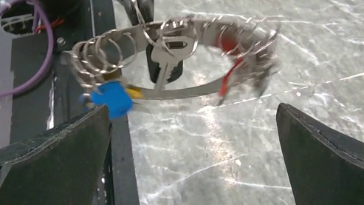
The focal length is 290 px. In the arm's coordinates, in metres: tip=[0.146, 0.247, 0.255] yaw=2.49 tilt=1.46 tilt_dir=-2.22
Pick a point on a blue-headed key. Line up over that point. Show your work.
Blue-headed key: pixel (112, 99)
Spot straight below the gripper: (193, 199)
Gap right in the picture: about -0.043 m
Gap up in the picture: about 0.007 m
Picture right, in the arm's axes = (cos(yaw), sin(yaw)) = (cos(2.49), sin(2.49)) = (-0.795, 0.606)
Picture up, in the arm's axes = (-sin(yaw), cos(yaw)) = (-0.606, -0.795)
Move = gap right * picture right + gap up * picture up = -0.043 * (-0.795, 0.606) + 0.007 * (-0.606, -0.795) = (0.030, -0.032) m
New position = tip + move = (0.146, 0.247) + (0.030, -0.032) = (0.176, 0.215) m
Distance to move = sqrt(0.030^2 + (-0.032)^2) = 0.044 m
Lined up already (within 0.02 m)? 0.044 >= 0.02, so no
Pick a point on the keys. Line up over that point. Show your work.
Keys: pixel (164, 59)
Spot straight below the gripper: (193, 199)
Gap right in the picture: about -0.016 m
Gap up in the picture: about 0.029 m
Picture right, in the arm's axes = (cos(yaw), sin(yaw)) = (cos(2.49), sin(2.49)) = (-0.795, 0.606)
Picture up, in the arm's axes = (-sin(yaw), cos(yaw)) = (-0.606, -0.795)
Move = gap right * picture right + gap up * picture up = -0.016 * (-0.795, 0.606) + 0.029 * (-0.606, -0.795) = (-0.005, -0.033) m
New position = tip + move = (0.146, 0.247) + (-0.005, -0.033) = (0.141, 0.214) m
Distance to move = sqrt((-0.005)^2 + (-0.033)^2) = 0.033 m
Lined up already (within 0.02 m)? 0.033 >= 0.02, so no
